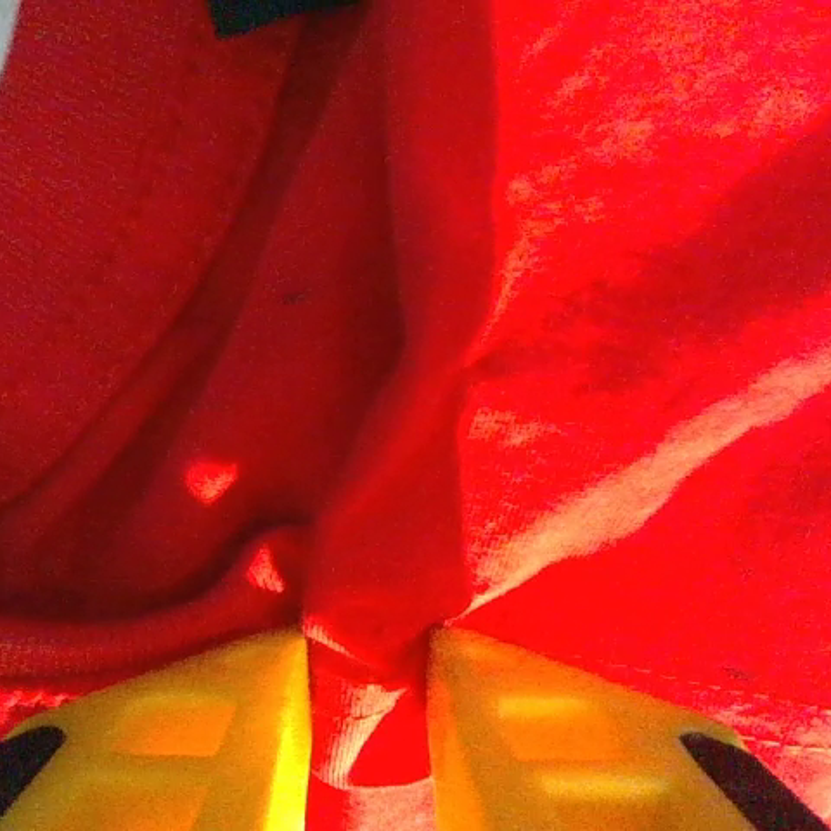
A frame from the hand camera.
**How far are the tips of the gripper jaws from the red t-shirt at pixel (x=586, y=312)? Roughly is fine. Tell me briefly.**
Distance is 0.05 meters.

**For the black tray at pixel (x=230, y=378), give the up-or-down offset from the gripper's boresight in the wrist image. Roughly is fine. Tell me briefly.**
I can't see the black tray here.

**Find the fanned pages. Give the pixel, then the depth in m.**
No fanned pages in view, so I can't say.

